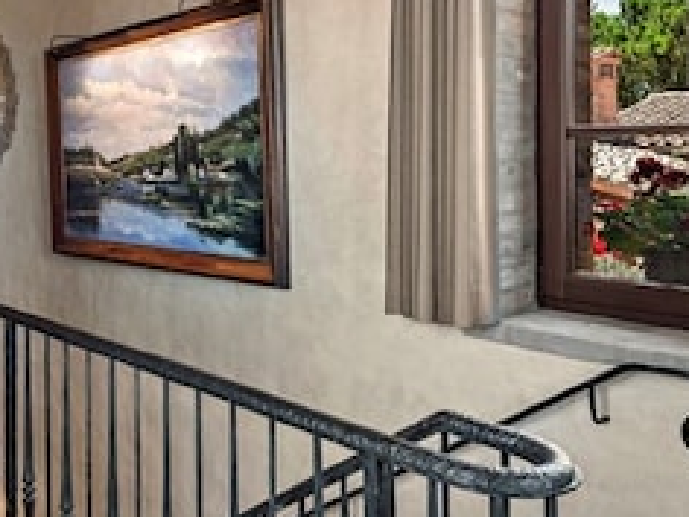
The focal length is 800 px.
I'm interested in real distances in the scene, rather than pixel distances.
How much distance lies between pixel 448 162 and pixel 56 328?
1243 mm

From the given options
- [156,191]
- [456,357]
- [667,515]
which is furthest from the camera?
[156,191]

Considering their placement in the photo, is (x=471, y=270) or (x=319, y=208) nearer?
(x=471, y=270)

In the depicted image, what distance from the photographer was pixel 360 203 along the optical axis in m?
2.89

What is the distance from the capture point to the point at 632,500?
2317 mm

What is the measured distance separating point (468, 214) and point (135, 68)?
2087mm

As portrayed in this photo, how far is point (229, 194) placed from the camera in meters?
3.35

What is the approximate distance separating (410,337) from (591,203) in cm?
70

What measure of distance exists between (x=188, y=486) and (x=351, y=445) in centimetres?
255

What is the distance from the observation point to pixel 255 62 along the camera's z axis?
3146mm

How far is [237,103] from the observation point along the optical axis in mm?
3256

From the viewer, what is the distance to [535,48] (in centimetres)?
257

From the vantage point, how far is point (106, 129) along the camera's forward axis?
3.99 meters

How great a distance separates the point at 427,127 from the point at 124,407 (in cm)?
233

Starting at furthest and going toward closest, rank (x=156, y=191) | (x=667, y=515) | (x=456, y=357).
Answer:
(x=156, y=191)
(x=456, y=357)
(x=667, y=515)

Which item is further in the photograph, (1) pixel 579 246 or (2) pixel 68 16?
(2) pixel 68 16

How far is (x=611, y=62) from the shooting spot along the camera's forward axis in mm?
2484

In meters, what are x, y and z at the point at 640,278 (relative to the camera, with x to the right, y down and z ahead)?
(0.80, 0.04, 2.49)

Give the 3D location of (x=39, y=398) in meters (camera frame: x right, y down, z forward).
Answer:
(-1.82, 0.82, 4.62)

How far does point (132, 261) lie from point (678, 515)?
2538 mm

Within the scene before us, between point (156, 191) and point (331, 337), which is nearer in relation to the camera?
point (331, 337)

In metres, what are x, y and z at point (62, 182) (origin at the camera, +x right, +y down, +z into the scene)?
(-1.60, -0.43, 4.32)

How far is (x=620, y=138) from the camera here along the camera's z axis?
8.19 ft
